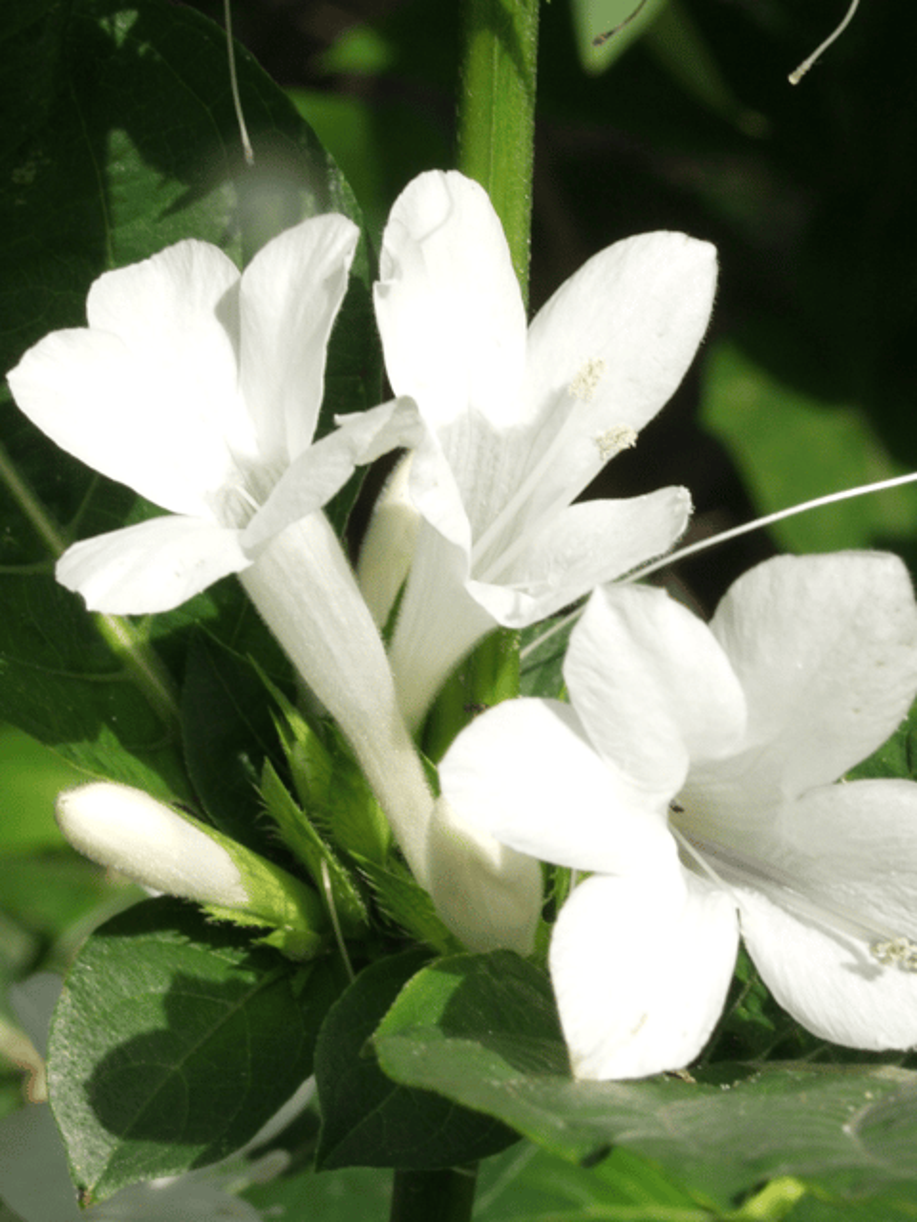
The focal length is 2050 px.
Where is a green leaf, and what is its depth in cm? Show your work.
Position in the image: (174, 1045)
Opposite edges: (67, 1152), (274, 953)
Apparent size = √((274 − 67)² + (1152 − 953)²) = 287 px
Physical size ≈ 2.5 cm
Distance = focal length × physical size / apparent size = 2050 × 2.5 / 287 = 17.9 cm
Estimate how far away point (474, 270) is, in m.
0.175
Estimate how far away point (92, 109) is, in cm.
19.8
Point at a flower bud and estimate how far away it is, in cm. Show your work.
Position in the image: (186, 860)
Opposite edges: (58, 799), (321, 925)
Apparent size = √((321 − 58)² + (925 − 799)²) = 292 px
Physical size ≈ 2.6 cm
Distance = focal length × physical size / apparent size = 2050 × 2.6 / 292 = 18.3 cm
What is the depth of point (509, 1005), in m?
0.164
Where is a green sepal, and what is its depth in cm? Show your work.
Position in the image: (331, 781)
Opposite edges: (262, 674), (381, 862)
Apparent size = √((381 − 262)² + (862 − 674)²) = 222 px
Physical size ≈ 2.0 cm
Distance = focal length × physical size / apparent size = 2050 × 2.0 / 222 = 18.5 cm
